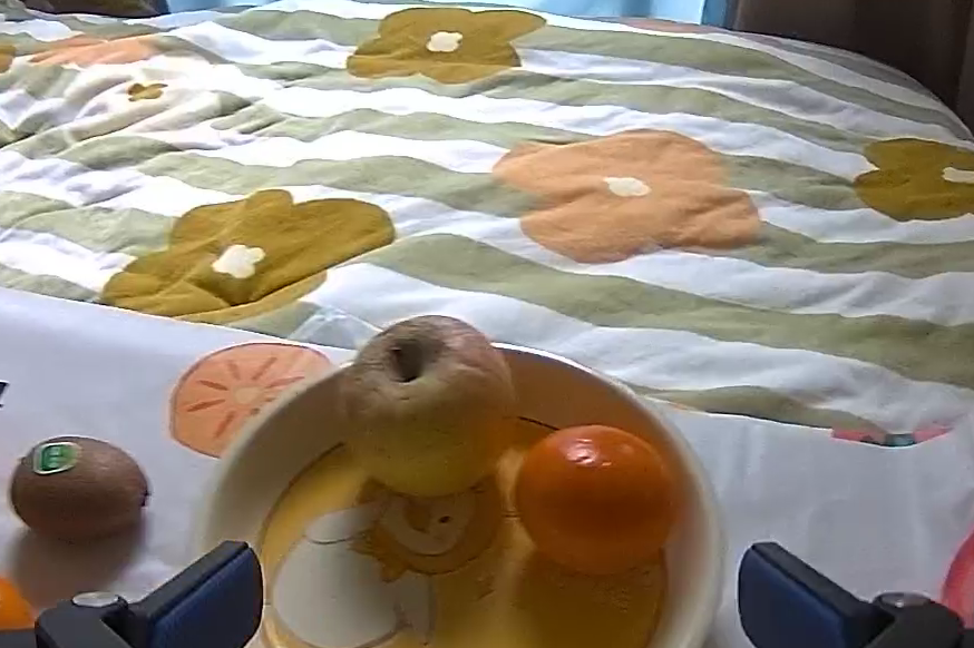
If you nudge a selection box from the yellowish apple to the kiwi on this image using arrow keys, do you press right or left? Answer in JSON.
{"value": "left"}
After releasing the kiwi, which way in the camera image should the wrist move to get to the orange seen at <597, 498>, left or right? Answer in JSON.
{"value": "right"}
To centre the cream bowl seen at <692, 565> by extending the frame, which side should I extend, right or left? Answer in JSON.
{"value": "right"}
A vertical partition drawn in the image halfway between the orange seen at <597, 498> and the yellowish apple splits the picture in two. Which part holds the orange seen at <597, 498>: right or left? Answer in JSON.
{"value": "right"}
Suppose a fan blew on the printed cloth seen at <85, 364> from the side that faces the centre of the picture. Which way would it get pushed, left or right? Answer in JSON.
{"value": "left"}
